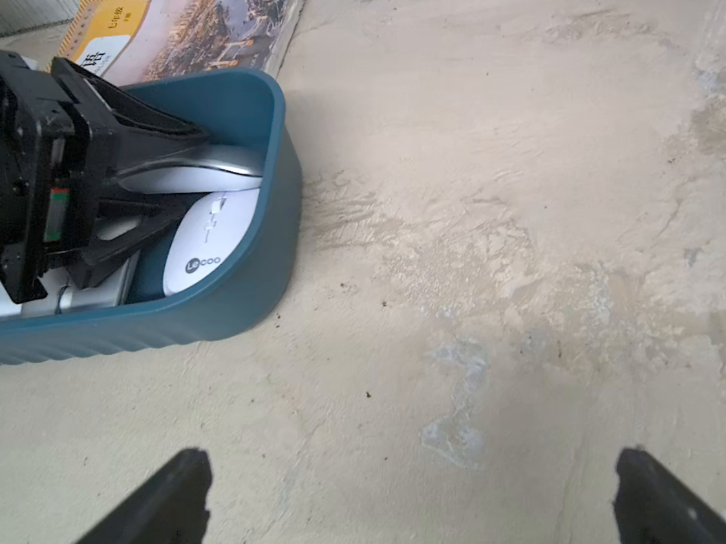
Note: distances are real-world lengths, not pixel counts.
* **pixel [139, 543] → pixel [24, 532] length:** 22.4 cm
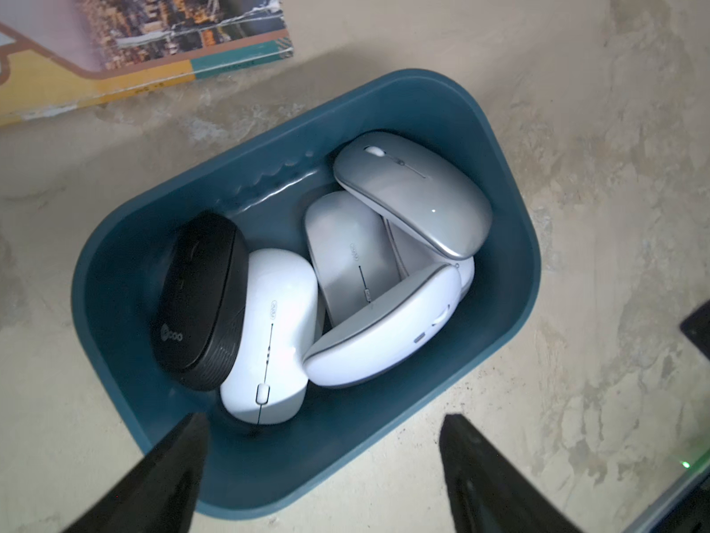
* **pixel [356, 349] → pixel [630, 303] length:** 30.4 cm
